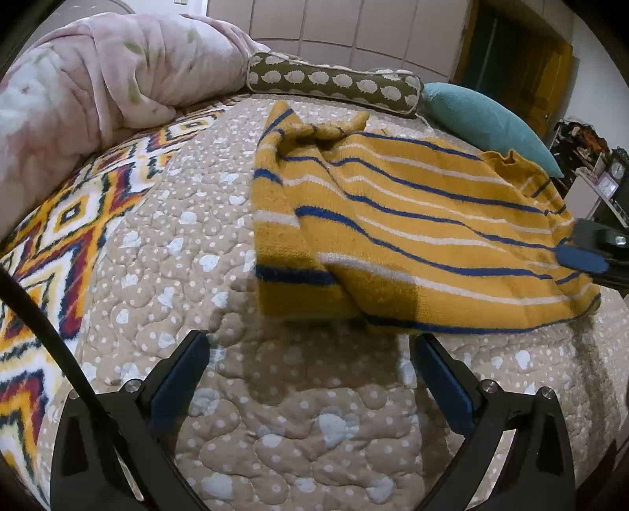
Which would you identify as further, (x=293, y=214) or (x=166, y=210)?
(x=166, y=210)

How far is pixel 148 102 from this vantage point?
0.782ft

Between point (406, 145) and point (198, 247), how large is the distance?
0.580ft

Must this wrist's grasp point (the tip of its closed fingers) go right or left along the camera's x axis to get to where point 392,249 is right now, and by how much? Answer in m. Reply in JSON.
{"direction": "right", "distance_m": 0.038}

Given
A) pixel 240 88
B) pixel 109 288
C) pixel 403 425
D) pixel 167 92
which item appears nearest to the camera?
pixel 403 425

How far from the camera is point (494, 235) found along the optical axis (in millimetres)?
149

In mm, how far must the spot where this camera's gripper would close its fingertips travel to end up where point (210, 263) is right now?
69

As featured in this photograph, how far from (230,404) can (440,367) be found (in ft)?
0.282

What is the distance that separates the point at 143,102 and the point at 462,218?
16.50 inches

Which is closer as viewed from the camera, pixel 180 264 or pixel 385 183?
pixel 180 264

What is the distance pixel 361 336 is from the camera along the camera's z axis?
0.115 meters

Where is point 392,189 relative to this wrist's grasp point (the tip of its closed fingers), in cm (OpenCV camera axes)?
(5.8, -8.8, 3.0)

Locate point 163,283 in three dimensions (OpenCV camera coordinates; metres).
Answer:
(-0.084, 0.011, 0.117)

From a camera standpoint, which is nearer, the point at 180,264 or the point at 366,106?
the point at 180,264

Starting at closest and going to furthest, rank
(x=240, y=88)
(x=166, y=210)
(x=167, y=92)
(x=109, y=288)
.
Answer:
(x=109, y=288) → (x=166, y=210) → (x=167, y=92) → (x=240, y=88)

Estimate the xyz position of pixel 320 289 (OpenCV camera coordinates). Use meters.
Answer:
(0.003, 0.010, 0.090)

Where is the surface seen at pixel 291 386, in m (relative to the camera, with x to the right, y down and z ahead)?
(-0.009, 0.053, 0.095)

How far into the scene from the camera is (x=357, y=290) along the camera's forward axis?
0.093 metres

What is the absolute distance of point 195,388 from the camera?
8.1cm

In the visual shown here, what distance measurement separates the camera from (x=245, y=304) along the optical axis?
0.390ft

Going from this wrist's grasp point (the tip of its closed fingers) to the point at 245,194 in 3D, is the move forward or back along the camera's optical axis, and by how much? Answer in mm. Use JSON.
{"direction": "forward", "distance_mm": 48}

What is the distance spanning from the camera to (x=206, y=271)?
12.8 centimetres

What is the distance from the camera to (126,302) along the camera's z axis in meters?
0.104

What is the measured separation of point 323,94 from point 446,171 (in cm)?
41.7

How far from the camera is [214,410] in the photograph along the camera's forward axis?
3.16 inches

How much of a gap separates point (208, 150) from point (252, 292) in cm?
19.0

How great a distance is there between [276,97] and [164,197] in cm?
41.6
